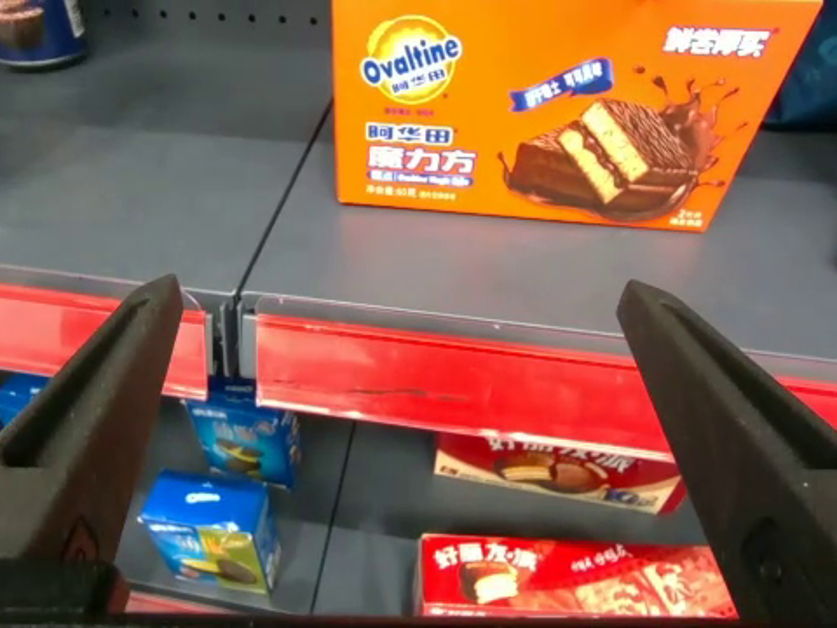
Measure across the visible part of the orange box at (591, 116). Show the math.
Real span ≈ 18.6 cm
Edge pixels: (335, 116), (762, 116)
Apparent span = 762 - 335 = 427 px
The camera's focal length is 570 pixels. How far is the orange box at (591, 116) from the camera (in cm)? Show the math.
Distance = focal length * real span / apparent span = 570 * 18.6 / 427 = 24.8 cm
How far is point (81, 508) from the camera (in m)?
0.075
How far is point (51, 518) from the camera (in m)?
0.067
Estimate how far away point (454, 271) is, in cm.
25.7
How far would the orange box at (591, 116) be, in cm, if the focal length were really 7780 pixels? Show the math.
Distance = focal length * real span / apparent span = 7780 * 18.6 / 427 = 338.9 cm
